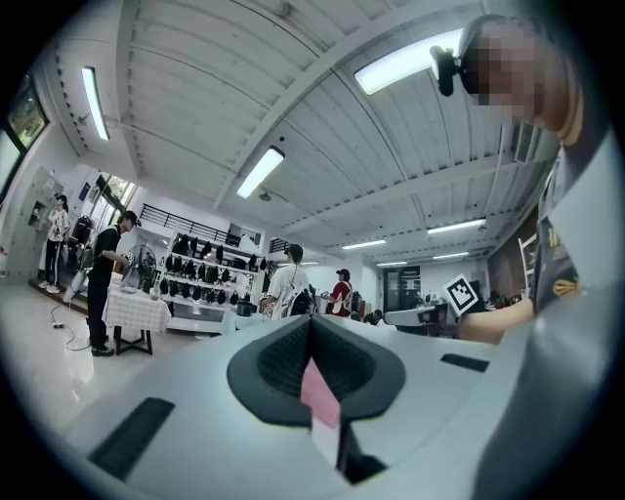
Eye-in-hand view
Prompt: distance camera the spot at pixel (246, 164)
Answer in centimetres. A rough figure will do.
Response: 195 cm

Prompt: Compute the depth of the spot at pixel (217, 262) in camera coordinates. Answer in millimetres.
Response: 2570 mm

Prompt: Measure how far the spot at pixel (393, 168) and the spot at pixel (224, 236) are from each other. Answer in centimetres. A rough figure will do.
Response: 901 cm

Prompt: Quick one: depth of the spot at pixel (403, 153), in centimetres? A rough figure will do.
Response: 149 cm

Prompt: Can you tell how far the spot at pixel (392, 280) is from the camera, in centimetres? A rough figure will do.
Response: 489 cm

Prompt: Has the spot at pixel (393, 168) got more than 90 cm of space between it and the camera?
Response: yes

